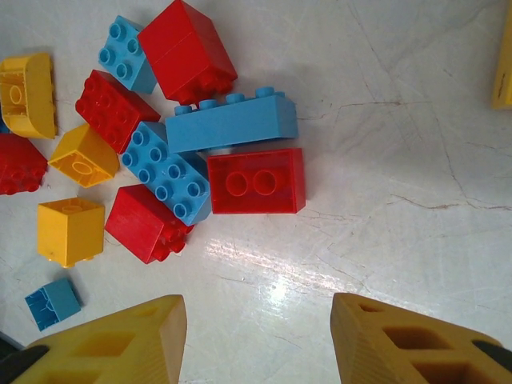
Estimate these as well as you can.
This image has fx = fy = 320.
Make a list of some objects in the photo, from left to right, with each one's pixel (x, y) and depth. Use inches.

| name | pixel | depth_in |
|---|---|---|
| red toy brick | [22, 167] | 9.5 |
| yellow toy brick | [26, 88] | 8.7 |
| blue toy brick | [54, 302] | 9.8 |
| yellow toy brick | [70, 231] | 8.5 |
| yellow toy brick | [82, 154] | 7.9 |
| red toy brick | [114, 111] | 7.7 |
| blue toy brick | [122, 55] | 7.4 |
| red toy brick | [142, 223] | 7.3 |
| blue toy brick | [180, 182] | 7.3 |
| red toy brick | [185, 51] | 6.1 |
| blue toy brick | [270, 115] | 5.6 |
| red toy brick | [273, 182] | 6.3 |

